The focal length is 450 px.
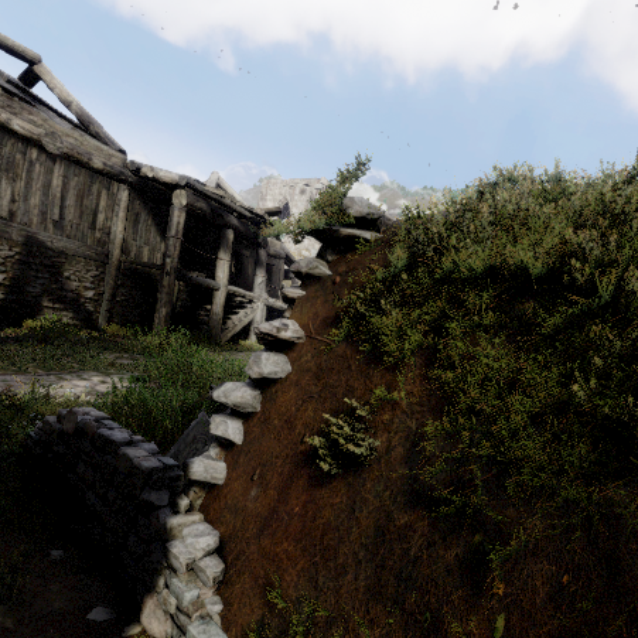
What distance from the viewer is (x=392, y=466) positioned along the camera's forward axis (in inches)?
85.0

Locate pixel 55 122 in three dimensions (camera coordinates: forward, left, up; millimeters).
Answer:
(12672, 6792, 5027)

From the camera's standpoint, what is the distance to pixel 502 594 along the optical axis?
5.04 ft

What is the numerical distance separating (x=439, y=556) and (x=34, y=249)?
43.3 feet

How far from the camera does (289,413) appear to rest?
2.90 m

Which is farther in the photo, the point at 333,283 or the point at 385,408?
the point at 333,283

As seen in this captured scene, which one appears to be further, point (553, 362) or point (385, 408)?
point (385, 408)

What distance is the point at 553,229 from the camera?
2.35 metres

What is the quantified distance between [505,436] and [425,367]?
0.62 metres

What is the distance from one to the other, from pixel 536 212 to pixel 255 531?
7.93 feet

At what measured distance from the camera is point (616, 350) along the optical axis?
1.73m

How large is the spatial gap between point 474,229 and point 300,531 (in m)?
1.85

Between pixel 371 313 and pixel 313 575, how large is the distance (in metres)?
1.43

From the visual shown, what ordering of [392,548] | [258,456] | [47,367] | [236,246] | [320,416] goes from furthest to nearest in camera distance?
[236,246] > [47,367] > [258,456] > [320,416] > [392,548]

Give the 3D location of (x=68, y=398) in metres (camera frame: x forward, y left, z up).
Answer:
(6.53, 3.55, -1.15)

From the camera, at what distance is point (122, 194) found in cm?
1438

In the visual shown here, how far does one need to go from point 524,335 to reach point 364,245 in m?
1.36

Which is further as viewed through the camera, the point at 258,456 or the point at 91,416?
the point at 91,416

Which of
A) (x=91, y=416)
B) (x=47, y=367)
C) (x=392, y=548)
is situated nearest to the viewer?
(x=392, y=548)

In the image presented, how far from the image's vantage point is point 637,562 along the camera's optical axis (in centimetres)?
135

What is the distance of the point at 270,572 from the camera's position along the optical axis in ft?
7.67

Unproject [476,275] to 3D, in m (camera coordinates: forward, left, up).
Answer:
(2.27, -0.79, 0.21)

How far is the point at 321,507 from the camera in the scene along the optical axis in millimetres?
2329
